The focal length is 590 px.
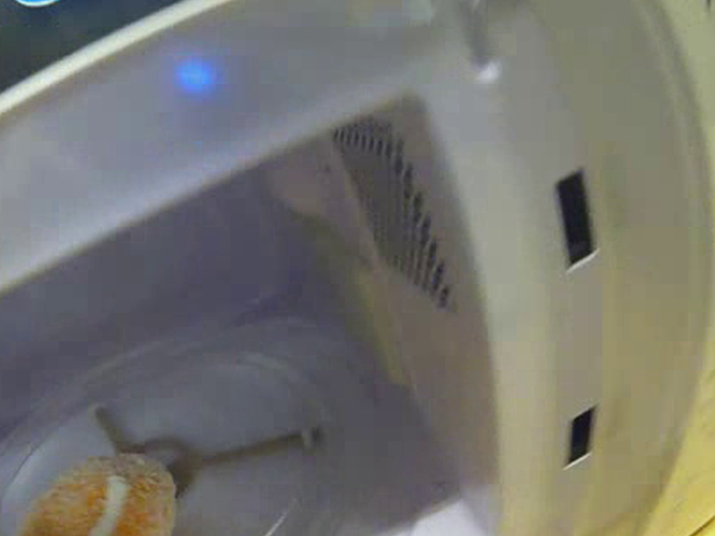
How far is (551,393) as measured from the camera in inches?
6.10

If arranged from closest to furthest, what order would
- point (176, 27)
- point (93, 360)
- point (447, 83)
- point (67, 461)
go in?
point (176, 27) < point (447, 83) < point (67, 461) < point (93, 360)

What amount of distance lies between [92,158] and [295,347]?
26.3 centimetres

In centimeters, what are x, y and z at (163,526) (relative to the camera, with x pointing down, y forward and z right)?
(13.2, 22.2, -7.8)

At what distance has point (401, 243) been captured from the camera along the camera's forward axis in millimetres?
175

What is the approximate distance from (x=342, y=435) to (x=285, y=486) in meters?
0.040

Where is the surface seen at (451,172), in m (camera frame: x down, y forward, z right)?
(-0.023, 0.122, 0.022)

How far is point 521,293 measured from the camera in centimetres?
13.8

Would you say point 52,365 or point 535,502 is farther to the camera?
point 52,365

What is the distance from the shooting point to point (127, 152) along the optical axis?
0.085 meters

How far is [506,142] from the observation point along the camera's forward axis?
11.7 cm

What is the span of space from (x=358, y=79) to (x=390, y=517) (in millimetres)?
189

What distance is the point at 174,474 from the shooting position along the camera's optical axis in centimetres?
26.2

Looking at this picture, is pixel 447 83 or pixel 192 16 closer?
pixel 192 16

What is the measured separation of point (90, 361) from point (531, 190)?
0.318 meters

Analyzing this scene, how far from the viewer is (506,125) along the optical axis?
0.377 feet

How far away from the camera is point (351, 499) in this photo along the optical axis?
9.08 inches
